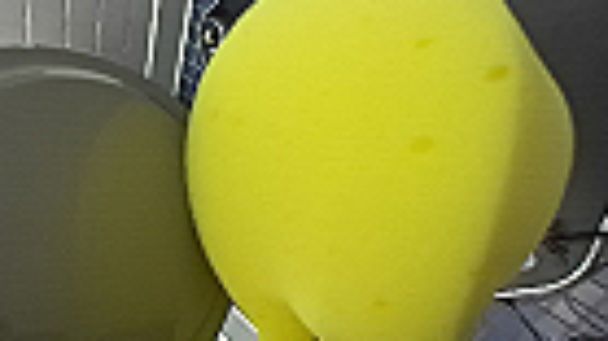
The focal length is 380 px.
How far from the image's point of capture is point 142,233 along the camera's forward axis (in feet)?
0.417

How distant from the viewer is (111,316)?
117 millimetres

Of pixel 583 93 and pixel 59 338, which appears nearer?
pixel 59 338

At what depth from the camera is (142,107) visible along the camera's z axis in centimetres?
13.5

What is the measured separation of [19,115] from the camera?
10.8 centimetres

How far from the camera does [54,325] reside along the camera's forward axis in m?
0.107

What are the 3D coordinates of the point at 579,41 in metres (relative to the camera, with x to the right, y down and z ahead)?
(0.262, -0.123, 0.375)

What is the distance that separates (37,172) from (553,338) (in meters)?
0.883

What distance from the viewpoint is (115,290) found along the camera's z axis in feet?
0.390

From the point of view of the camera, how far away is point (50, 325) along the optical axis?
0.347 feet

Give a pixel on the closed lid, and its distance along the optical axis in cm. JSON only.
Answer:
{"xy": [41, 220], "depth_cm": 10.8}

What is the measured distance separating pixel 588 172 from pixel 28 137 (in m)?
0.464

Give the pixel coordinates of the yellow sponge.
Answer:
(369,168)

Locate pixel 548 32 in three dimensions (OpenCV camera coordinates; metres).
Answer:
(0.240, -0.135, 0.386)

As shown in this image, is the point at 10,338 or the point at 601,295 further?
the point at 601,295

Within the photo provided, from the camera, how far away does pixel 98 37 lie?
89.0 centimetres

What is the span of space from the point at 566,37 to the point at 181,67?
3.172 ft

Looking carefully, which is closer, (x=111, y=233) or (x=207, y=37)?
(x=111, y=233)

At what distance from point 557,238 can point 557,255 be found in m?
0.021
